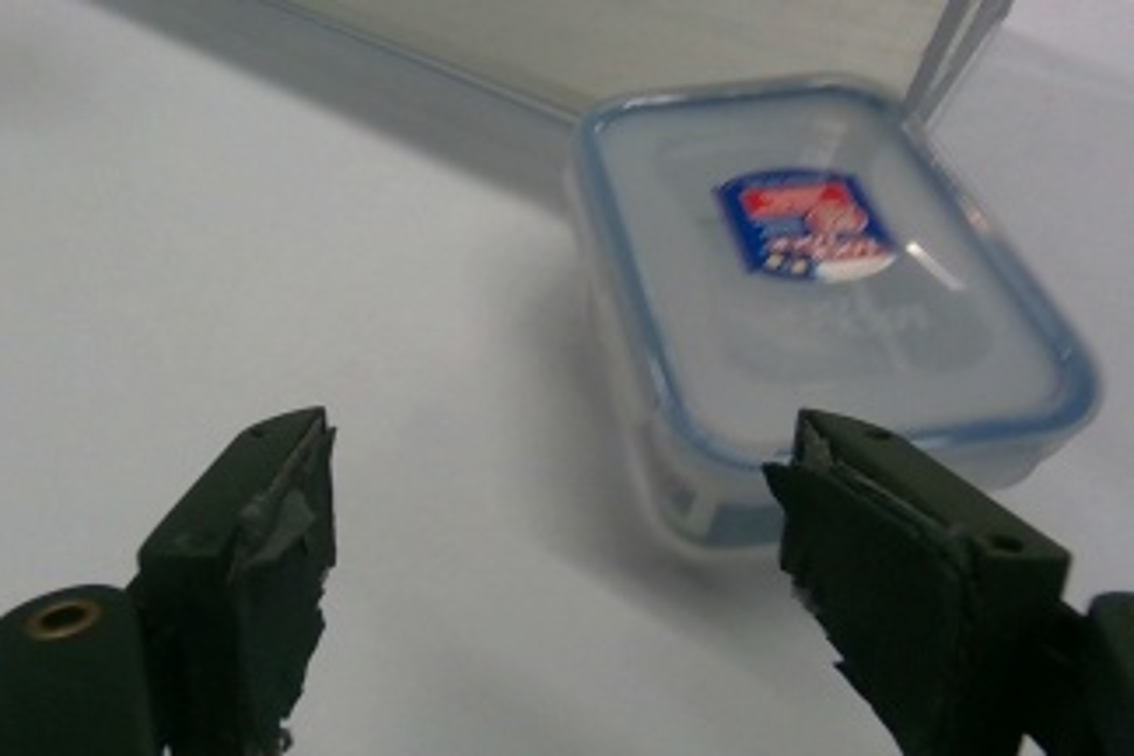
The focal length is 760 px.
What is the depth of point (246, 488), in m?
0.079
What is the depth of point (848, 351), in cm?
15.9
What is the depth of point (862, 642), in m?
0.083
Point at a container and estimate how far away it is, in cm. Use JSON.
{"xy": [813, 281], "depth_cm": 16.9}
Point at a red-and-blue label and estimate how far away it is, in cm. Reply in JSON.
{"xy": [810, 229], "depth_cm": 17.8}
